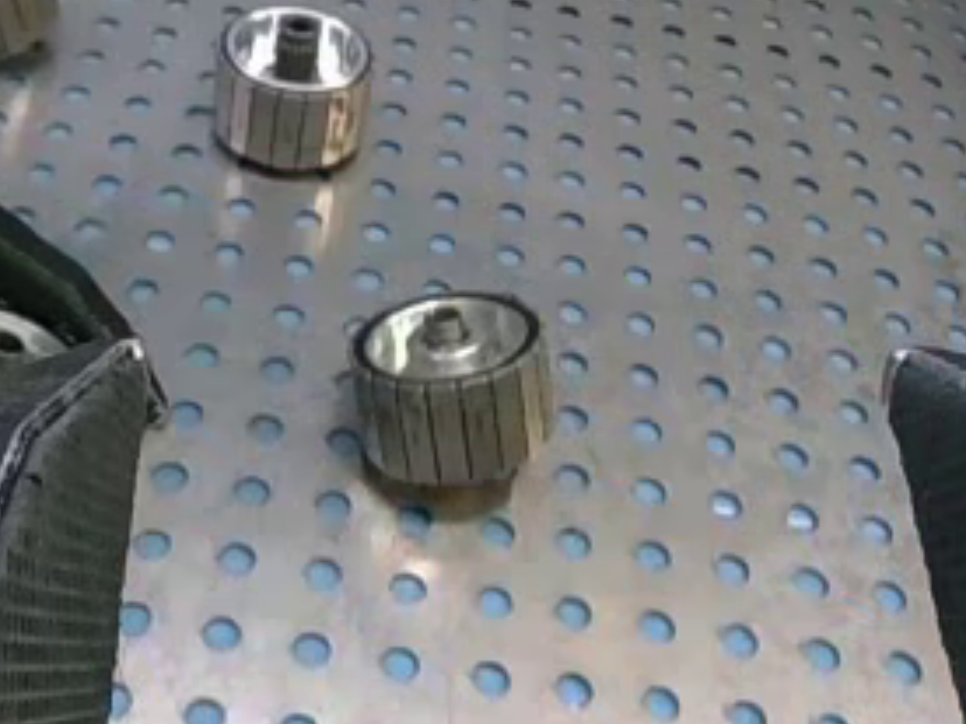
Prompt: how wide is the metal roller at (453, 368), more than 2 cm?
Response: Yes.

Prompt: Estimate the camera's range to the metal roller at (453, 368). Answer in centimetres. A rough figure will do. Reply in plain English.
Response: That's 25 cm.

